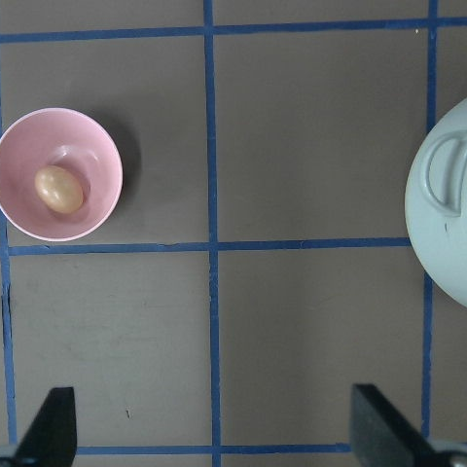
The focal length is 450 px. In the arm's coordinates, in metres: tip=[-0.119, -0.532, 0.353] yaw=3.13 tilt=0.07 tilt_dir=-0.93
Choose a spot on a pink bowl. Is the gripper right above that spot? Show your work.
Pink bowl: at (21, 195)
Spot straight below the gripper: (198, 269)
Error right in the picture: about -0.193 m
Error up in the picture: about 0.086 m
Picture right, in the arm's axes = (cos(yaw), sin(yaw)) = (cos(3.13), sin(3.13)) = (-1.000, 0.012)
Picture up, in the arm's axes = (-sin(yaw), cos(yaw)) = (-0.012, -1.000)
Move = error right * picture right + error up * picture up = -0.193 * (-1.000, 0.012) + 0.086 * (-0.012, -1.000) = (0.192, -0.088) m
Target = tip + move = (-0.119, -0.532) + (0.192, -0.088) = (0.073, -0.620) m
Distance to move = sqrt(0.192^2 + (-0.088)^2) = 0.211 m
Lined up (within 0.02 m)? 0.211 >= 0.02, so no
